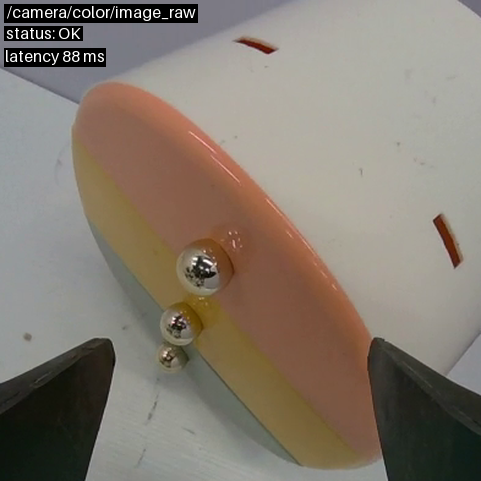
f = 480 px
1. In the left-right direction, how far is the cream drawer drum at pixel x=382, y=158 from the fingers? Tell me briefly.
Around 54 mm right.
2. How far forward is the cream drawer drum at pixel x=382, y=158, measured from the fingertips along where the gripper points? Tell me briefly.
Approximately 81 mm.
